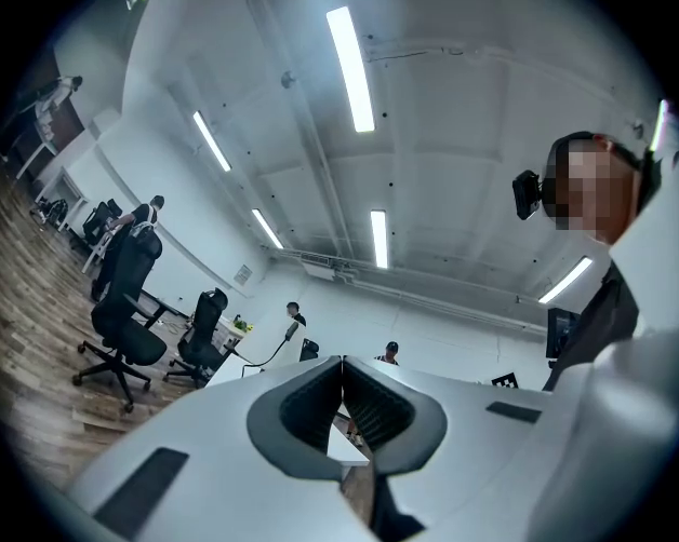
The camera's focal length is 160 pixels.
Please determine how far apart point (421, 183) and point (403, 189) are. (in metres) No need to be exact. Return JSON.
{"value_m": 0.3}
Compute the norm of the vector from point (409, 215) to point (261, 151). (in metres) No need to be exact. Return JSON.
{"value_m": 3.0}
Find the distance between point (350, 226) and point (274, 188). (in metres) No need to be exact. Return JSON.
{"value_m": 1.9}
Estimate how far from the lens point (350, 226) is. (in metres) No need to be exact. Return JSON.
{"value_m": 3.4}
